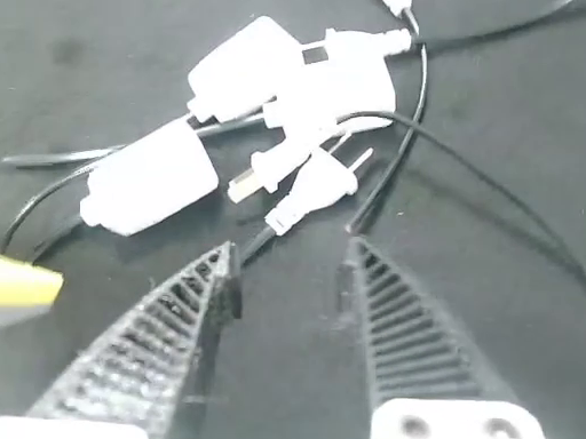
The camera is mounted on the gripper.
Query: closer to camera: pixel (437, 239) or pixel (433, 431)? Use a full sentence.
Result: Looking at pixel (437, 239) and pixel (433, 431), what sits nearer the lens is pixel (433, 431).
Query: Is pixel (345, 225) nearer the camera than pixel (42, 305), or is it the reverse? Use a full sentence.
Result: Measured from the camera, the closer of pixel (345, 225) and pixel (42, 305) is pixel (42, 305).
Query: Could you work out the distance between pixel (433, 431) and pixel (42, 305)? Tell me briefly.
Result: Straight-line distance, pixel (433, 431) to pixel (42, 305): 154 millimetres.
